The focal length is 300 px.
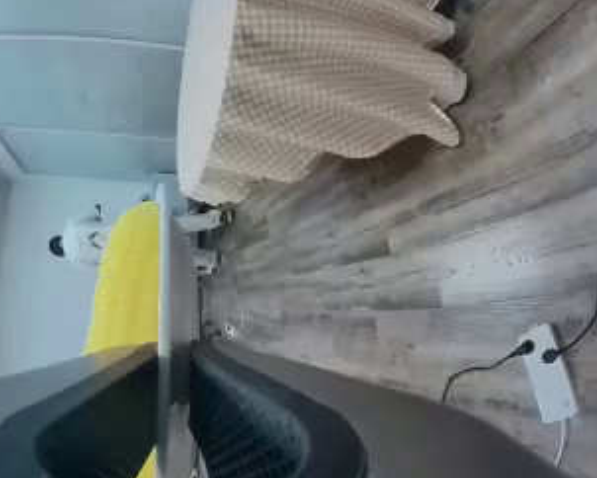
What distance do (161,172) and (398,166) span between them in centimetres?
260.9

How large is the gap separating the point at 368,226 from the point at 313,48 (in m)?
0.812

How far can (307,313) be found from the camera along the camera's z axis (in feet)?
5.360

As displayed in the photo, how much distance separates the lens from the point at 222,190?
0.848m

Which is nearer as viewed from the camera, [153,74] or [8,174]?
[153,74]

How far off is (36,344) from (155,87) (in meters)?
3.018

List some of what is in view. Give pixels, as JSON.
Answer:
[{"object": "plate", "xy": [170, 289]}]

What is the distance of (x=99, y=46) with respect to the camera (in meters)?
1.222

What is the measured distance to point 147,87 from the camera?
167.2 centimetres

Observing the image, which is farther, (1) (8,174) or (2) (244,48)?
(1) (8,174)

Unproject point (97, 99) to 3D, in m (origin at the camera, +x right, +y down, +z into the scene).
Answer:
(-1.375, -1.013, 1.644)

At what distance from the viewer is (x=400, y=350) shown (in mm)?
1111

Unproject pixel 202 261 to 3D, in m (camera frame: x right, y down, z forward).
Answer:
(-0.981, 0.256, 3.044)

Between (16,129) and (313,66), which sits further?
(16,129)

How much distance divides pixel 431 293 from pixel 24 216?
148.99 inches

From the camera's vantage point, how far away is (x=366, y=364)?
1.242 metres

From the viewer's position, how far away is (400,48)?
0.683 metres

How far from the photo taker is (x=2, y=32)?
848 millimetres
